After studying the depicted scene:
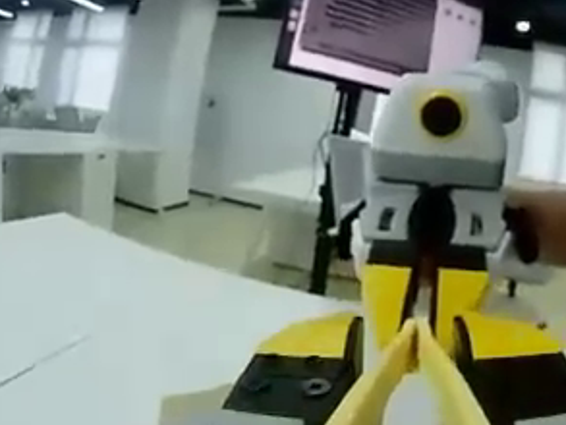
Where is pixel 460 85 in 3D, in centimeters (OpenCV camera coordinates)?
(9.5, -6.8, 19.8)

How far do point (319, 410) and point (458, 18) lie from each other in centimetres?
123.8

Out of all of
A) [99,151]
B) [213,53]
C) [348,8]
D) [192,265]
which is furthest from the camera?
[213,53]

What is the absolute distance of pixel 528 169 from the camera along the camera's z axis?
4.176 meters

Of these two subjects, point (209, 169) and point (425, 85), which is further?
point (209, 169)

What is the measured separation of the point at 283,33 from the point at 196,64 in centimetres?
414.4

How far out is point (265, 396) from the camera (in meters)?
0.077

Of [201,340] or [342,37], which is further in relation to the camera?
[342,37]

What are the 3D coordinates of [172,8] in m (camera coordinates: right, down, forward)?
(-1.420, -2.239, 4.244)

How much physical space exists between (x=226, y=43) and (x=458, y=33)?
4618mm

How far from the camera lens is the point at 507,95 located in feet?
0.702

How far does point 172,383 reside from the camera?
582 millimetres

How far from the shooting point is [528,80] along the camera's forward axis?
160.50 inches

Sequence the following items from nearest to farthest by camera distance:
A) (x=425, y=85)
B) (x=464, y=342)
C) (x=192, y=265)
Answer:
1. (x=464, y=342)
2. (x=425, y=85)
3. (x=192, y=265)

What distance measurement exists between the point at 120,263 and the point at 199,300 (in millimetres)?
263

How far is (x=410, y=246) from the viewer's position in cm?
19.0

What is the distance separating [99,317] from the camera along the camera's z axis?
2.372 ft

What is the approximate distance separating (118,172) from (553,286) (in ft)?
15.397

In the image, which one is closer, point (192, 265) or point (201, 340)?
point (201, 340)

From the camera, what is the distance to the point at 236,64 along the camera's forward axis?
5103mm

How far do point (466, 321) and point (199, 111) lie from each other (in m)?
5.501

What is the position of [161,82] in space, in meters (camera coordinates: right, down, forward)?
(-1.454, -1.387, 4.374)

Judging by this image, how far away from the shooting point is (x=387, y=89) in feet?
3.283
